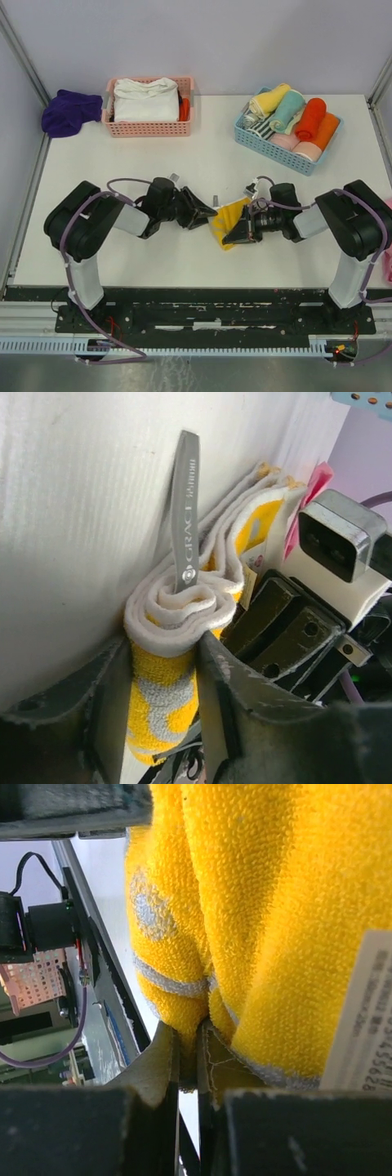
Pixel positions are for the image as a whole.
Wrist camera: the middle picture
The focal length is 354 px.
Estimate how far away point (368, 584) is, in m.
0.20
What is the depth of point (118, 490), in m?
0.10
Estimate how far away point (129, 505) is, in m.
0.11
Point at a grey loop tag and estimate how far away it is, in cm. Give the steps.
Pixel: (186, 506)
Edge pixels: (184, 588), (185, 430)
Span in pixels = √((185 - 184)² + (588 - 430)²) = 158 px
Physical span ≈ 5.6 cm
Depth = focal length × physical span / span in pixels = 354 × 5.6 / 158 = 12.5 cm
